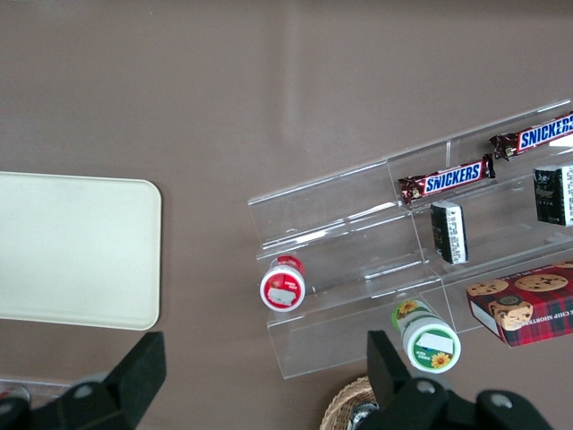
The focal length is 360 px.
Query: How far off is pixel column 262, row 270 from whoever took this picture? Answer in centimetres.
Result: 60 centimetres.
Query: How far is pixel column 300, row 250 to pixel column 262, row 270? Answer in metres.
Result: 0.07 metres.
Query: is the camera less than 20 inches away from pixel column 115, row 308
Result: No.
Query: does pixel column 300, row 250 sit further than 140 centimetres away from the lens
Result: No.
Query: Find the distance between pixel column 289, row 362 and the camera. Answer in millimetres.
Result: 486 millimetres.
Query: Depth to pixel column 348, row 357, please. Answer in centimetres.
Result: 49 centimetres.
